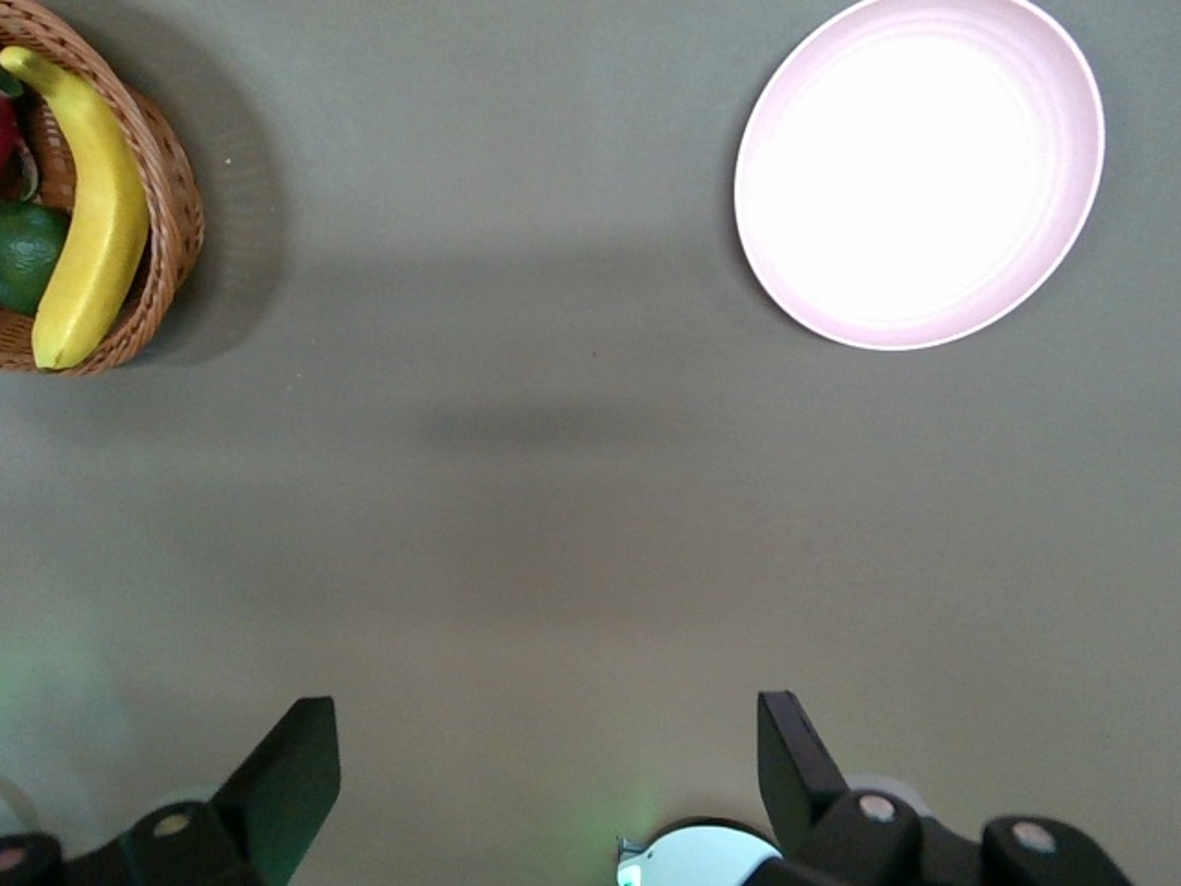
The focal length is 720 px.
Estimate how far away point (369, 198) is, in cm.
48.7
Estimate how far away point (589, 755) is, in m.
0.64
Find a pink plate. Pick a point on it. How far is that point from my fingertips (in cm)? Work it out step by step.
Where the fingertips would meet: pixel (547, 706), depth ~ 16.4 cm
Pink plate: pixel (916, 179), depth ~ 41.7 cm
Forward = object depth - fingertip depth = 41.7 - 16.4 = 25.3 cm
Right of the fingertips ~ 20.0 cm
Down from the fingertips ~ -21.6 cm
Distance = sqrt(forward**2 + right**2 + down**2) = sqrt(25.3**2 + 20.0**2 + (-21.6)**2) = 38.8 cm
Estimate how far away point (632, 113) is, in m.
0.44
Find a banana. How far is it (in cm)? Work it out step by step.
Location: (93, 277)
Edges: (67, 71), (98, 343)
Size in the image = sqrt((98 - 67)**2 + (343 - 71)**2) = 274 px
Real size ~ 16.8 cm
Distance from the camera = focal length * real size / size in the image = 720 * 16.8 / 274 = 44.1 cm
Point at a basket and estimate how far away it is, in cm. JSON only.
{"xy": [157, 275], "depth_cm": 46.3}
